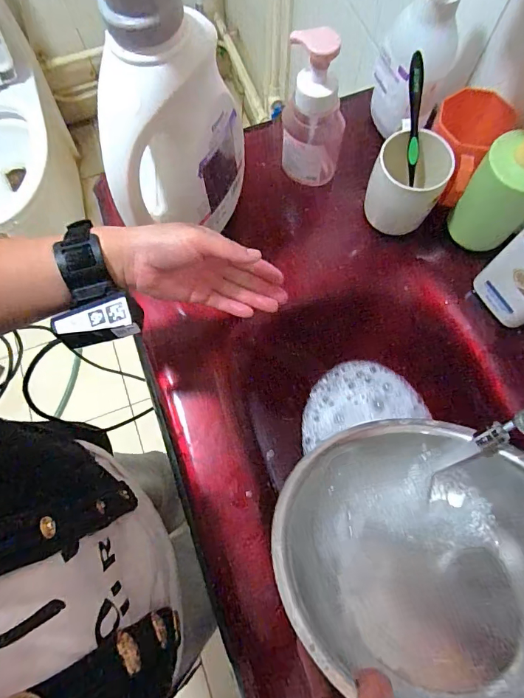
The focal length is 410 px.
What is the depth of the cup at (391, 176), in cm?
50.1
